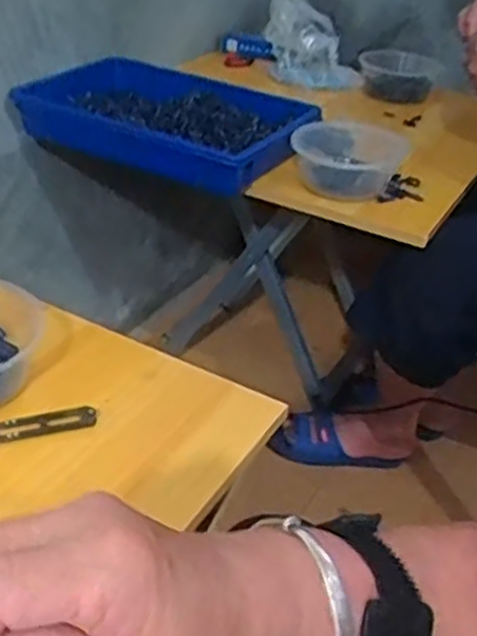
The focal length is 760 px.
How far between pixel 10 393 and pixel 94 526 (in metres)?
0.374

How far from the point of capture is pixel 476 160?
979 millimetres

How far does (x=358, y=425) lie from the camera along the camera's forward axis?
1159 millimetres

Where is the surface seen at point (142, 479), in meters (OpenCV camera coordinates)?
(-0.069, 0.116, 0.544)

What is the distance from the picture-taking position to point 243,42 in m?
1.200

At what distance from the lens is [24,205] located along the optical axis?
1.064 metres

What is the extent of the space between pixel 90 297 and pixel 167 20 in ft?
1.473

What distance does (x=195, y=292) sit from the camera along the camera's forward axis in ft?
4.782

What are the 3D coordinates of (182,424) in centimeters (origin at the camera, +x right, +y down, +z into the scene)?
(-4.3, 8.1, 57.5)

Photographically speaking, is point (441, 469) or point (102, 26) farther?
point (441, 469)

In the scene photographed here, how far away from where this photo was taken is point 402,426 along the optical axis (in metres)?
1.163

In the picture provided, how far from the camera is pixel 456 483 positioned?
1.160 meters

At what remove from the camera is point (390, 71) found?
1053 mm

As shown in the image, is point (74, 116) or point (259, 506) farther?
point (259, 506)

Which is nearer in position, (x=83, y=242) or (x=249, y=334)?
(x=83, y=242)

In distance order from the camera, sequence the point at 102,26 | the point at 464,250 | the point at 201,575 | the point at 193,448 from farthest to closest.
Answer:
the point at 102,26
the point at 464,250
the point at 193,448
the point at 201,575

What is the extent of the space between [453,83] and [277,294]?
0.377 m

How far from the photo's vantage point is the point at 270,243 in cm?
111.5

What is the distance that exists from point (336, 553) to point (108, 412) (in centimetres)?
32.5

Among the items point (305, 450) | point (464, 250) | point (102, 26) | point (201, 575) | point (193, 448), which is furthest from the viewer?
point (305, 450)

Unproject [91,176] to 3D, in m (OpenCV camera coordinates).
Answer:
(-0.218, -0.208, 1.131)

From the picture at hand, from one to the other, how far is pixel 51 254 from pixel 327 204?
0.473 metres

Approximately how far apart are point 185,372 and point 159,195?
649 millimetres
